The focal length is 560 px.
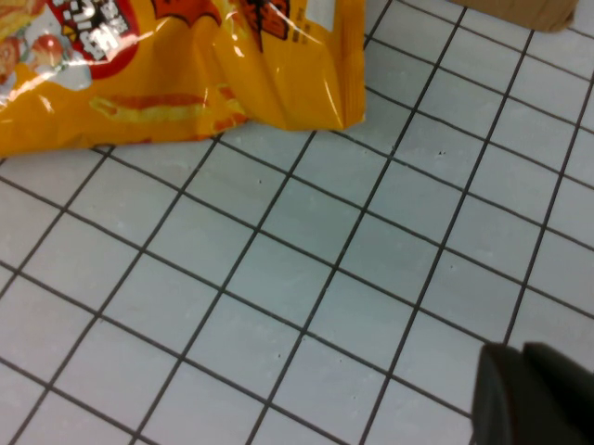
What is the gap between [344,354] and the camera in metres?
0.28

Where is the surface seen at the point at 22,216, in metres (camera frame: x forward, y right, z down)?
(0.297, -0.142, -0.010)

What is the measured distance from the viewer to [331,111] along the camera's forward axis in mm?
258

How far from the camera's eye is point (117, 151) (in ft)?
1.03

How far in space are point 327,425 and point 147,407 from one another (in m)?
0.09

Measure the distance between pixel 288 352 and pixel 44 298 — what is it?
0.407 ft

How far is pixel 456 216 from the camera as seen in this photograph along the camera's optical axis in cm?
31.9

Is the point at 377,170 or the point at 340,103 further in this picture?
the point at 377,170

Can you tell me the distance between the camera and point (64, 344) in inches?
10.79

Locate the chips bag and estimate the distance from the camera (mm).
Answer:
(187, 65), 288 mm

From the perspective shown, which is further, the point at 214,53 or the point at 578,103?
the point at 578,103

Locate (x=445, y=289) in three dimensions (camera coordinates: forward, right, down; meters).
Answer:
(0.302, 0.080, 0.029)

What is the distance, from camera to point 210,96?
0.30 m

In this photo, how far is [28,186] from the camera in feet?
0.99

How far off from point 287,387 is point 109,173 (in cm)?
15.0

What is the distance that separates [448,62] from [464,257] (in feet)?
0.43

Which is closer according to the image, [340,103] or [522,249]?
[340,103]

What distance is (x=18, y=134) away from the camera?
0.901 ft
